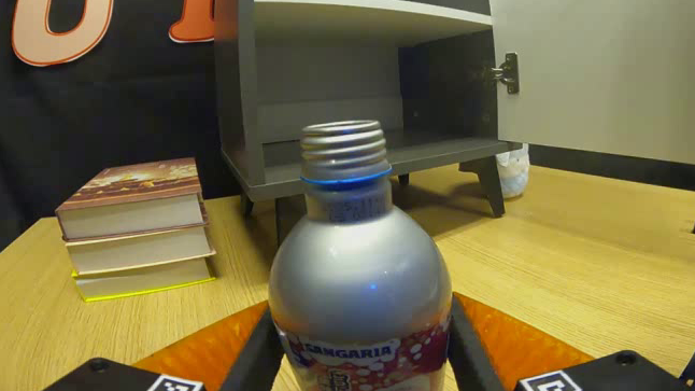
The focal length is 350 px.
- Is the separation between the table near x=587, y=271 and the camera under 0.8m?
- Yes.
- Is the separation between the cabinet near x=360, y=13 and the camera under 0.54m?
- Yes.
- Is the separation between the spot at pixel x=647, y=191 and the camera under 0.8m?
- Yes.
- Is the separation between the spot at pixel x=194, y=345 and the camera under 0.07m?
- No.
